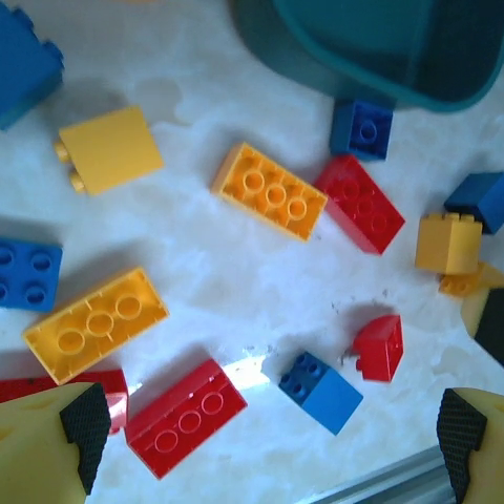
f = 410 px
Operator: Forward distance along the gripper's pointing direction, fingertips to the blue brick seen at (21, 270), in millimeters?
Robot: Approx. 100 mm
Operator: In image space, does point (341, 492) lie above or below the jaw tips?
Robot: Below
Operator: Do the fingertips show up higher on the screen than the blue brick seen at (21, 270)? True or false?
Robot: False
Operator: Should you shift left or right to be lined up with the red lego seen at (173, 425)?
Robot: Left
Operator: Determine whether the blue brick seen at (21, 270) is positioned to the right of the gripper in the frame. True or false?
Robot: False
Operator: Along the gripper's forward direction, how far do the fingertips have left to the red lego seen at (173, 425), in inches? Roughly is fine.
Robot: Approx. 4 in
